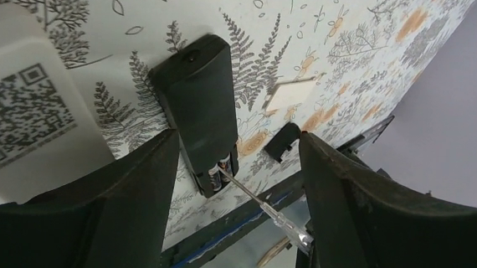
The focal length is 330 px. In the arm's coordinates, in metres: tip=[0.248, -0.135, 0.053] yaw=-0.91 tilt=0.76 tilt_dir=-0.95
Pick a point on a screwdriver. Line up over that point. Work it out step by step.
Screwdriver: at (300, 238)
Going straight down, the gripper lands at: (204, 106)
Gap right in the picture ~ 0.027 m
Gap up in the picture ~ -0.131 m
Picture right, in the arm's axes = (cos(yaw), sin(yaw)) = (cos(-0.91), sin(-0.91)) = (0.614, -0.790)
Picture up, in the arm's axes = (-sin(yaw), cos(yaw)) = (0.790, 0.614)
Move = gap right * picture right + gap up * picture up = 0.027 * (0.614, -0.790) + (-0.131) * (0.790, 0.614) = (-0.087, -0.102) m
Goal = tip + move = (0.248, -0.135) + (-0.087, -0.102) = (0.161, -0.237) m
Distance to move = sqrt((-0.087)**2 + (-0.102)**2) = 0.134 m
Lined up to begin with (within 0.02 m)? 0.134 >= 0.02, so no
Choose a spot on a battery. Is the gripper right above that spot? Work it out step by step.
Battery: at (213, 172)
Going straight down, the gripper lands at: (204, 106)
Gap right in the picture ~ 0.001 m
Gap up in the picture ~ -0.080 m
Picture right, in the arm's axes = (cos(yaw), sin(yaw)) = (cos(-0.91), sin(-0.91)) = (0.614, -0.790)
Picture up, in the arm's axes = (-sin(yaw), cos(yaw)) = (0.790, 0.614)
Move = gap right * picture right + gap up * picture up = 0.001 * (0.614, -0.790) + (-0.080) * (0.790, 0.614) = (-0.063, -0.050) m
Goal = tip + move = (0.248, -0.135) + (-0.063, -0.050) = (0.185, -0.185) m
Distance to move = sqrt((-0.063)**2 + (-0.050)**2) = 0.080 m
Lined up (within 0.02 m)? 0.080 >= 0.02, so no
